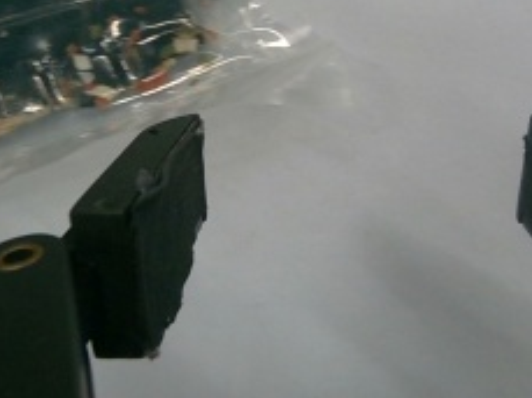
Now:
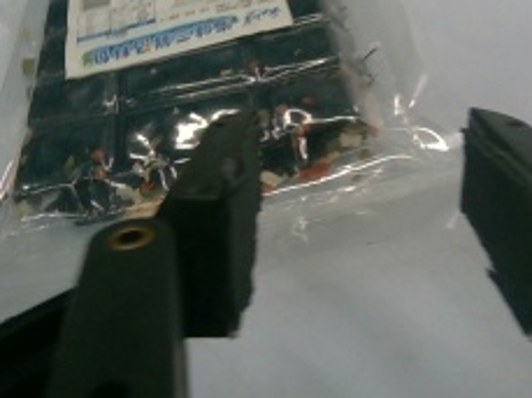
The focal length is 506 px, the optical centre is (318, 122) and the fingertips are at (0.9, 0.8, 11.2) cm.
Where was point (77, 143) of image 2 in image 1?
out of view
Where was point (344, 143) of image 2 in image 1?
[179, 48]
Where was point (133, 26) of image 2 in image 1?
out of view
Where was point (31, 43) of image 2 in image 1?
out of view
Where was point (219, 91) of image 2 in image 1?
[51, 11]
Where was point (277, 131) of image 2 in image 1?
[107, 42]
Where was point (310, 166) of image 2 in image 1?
[145, 76]
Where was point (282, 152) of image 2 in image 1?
[113, 63]
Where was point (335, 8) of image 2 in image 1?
out of view
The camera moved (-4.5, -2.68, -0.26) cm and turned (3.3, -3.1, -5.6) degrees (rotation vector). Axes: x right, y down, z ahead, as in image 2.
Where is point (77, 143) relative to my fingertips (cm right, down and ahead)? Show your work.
Same point in image 1: out of view, so can't triangulate
Depth by eye ≈ 18.1 cm
Right of the camera = (x - centre x) × depth / focal length = (77 - 318) × 18.1 / 506 = -8.6 cm
Down from the camera = (y - centre y) × depth / focal length = (143 - 122) × 18.1 / 506 = 0.8 cm
From the fingertips = (right, down, depth) - fingertips = (-8.6, 0.8, 18.1) - (0.9, 0.8, 11.2) = (-9.5, 0.0, 6.9) cm
Between the fingers? no
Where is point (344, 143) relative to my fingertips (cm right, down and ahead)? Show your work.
Same point in image 1: (179, 48)
Lens distortion: small
With the camera's turn undone = (179, 48) rotated by (-3.3, 3.1, 5.6) degrees = (215, 67)
Parallax in x = 215 - 344 = -129 px
Pixels from centre = 215 - 318 = -103 px
Depth = (focal length × move right - pixels from centre × move ahead) / parallax = (506 × (-4.5) - (-103) × (-0.26)) / (-129) = (-2277 - 26.78) / (-129) = -2303.78 / (-129) = 17.9 cm
Right of the camera = (x - centre x) × depth / focal length = (344 - 318) × 17.9 / 506 = 0.9 cm
Down from the camera = (y - centre y) × depth / focal length = (143 - 122) × 17.9 / 506 = 0.7 cm
From the fingertips = (right, down, depth) - fingertips = (0.9, 0.7, 17.9) - (0.9, 0.8, 11.2) = (0.0, -0.1, 6.7) cm
Between the fingers? no
